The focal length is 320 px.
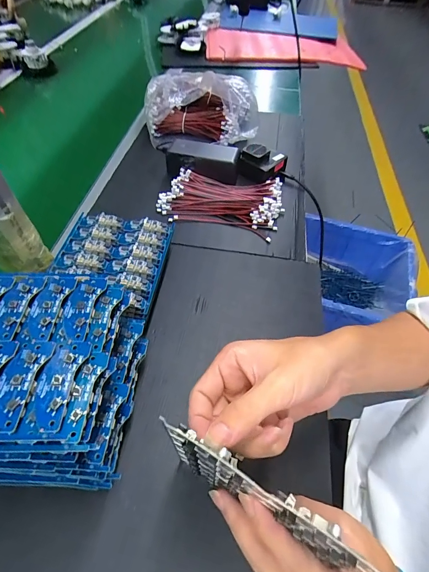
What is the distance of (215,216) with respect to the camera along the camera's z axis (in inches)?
21.07

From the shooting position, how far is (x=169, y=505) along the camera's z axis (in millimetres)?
286

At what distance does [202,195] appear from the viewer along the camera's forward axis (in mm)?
542

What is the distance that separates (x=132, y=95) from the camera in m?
1.132

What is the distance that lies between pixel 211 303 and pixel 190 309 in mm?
30

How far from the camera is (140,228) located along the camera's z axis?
443 mm

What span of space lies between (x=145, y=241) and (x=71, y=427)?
274mm

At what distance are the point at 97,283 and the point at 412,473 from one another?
14.86 inches

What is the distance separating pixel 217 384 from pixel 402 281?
1080 mm

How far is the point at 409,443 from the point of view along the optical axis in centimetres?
33.3

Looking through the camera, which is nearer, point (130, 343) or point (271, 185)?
point (130, 343)

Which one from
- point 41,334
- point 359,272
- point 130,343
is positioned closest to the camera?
point 41,334

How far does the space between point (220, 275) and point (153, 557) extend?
1.028 feet

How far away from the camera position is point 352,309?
0.988 meters

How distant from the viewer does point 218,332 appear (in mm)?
405

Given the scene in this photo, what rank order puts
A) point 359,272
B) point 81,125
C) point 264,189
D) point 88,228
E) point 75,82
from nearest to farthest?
point 88,228 → point 264,189 → point 75,82 → point 81,125 → point 359,272

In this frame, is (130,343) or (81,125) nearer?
(130,343)

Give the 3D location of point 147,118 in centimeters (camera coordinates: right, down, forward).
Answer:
(-13.8, -34.4, 65.2)

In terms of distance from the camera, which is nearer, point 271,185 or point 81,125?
point 271,185

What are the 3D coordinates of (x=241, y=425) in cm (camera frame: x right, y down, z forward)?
(1.6, 8.4, 19.0)

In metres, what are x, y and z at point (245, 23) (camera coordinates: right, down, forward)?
(0.105, -0.888, 1.072)

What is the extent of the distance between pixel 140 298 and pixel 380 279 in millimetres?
1172

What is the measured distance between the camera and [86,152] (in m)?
1.161
